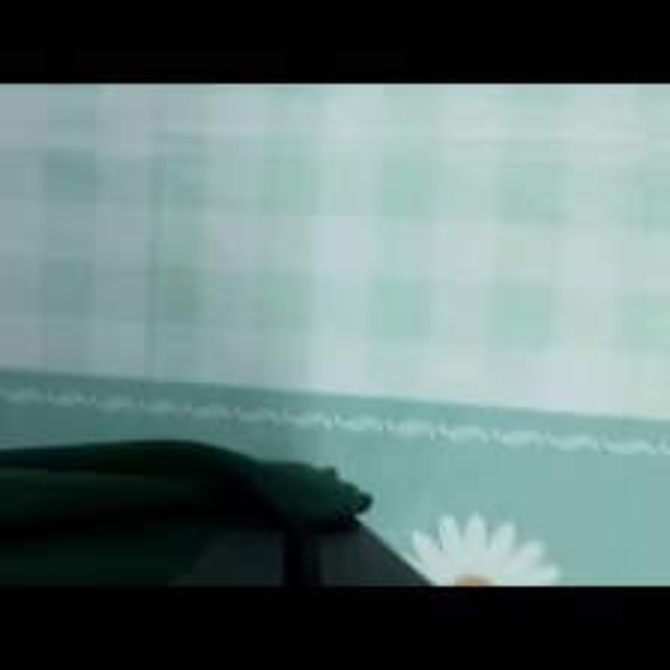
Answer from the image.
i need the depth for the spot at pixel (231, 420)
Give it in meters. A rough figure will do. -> 0.50m.
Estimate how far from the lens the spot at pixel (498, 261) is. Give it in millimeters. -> 477mm.
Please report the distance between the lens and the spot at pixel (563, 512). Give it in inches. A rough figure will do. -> 19in.
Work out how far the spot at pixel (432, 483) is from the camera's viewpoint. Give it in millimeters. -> 486mm.
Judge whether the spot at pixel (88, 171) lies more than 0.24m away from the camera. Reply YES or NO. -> YES.
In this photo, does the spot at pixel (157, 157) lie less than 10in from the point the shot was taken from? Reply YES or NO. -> NO.
